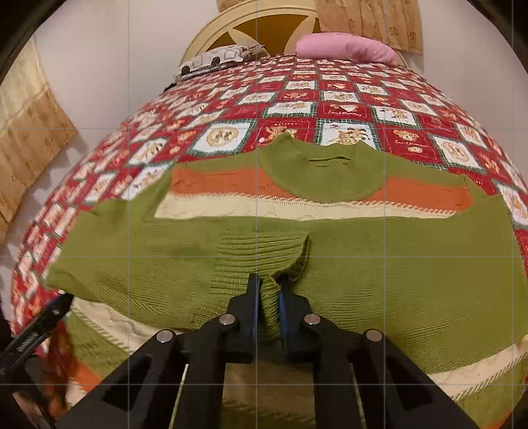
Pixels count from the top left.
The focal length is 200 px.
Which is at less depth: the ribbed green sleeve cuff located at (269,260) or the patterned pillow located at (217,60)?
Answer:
ribbed green sleeve cuff
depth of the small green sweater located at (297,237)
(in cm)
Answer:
13.4
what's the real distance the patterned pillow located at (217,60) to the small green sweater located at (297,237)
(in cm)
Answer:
140.1
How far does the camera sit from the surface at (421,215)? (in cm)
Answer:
14.0
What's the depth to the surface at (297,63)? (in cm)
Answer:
71.1
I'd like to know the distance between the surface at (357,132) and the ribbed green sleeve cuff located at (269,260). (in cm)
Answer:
23.4
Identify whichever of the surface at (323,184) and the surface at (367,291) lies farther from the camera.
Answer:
surface at (323,184)
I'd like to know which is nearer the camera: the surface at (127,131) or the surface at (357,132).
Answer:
surface at (357,132)
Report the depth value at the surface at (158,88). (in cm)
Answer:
146.6
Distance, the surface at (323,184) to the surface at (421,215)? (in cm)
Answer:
9.8
